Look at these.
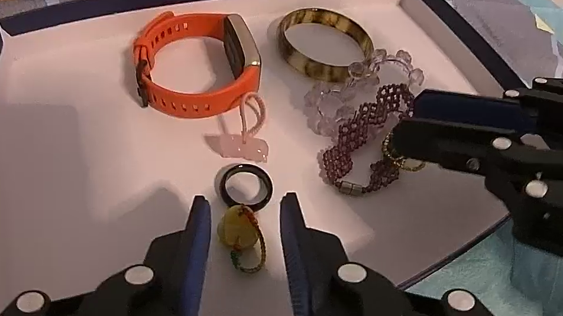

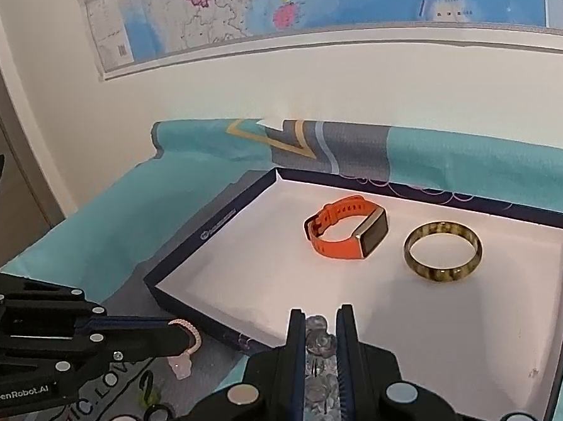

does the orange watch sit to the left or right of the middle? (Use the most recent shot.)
right
